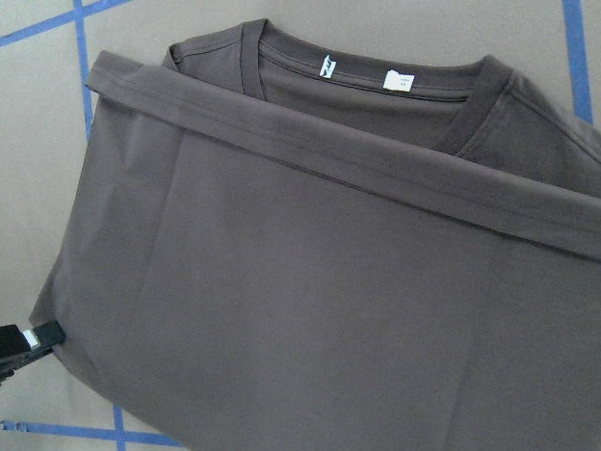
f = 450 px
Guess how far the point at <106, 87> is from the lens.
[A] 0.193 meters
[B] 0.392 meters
B
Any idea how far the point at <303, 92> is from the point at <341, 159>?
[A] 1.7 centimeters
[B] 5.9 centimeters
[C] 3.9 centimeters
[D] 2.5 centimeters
B
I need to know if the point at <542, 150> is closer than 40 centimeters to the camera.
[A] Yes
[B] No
A
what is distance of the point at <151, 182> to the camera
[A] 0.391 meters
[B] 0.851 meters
A
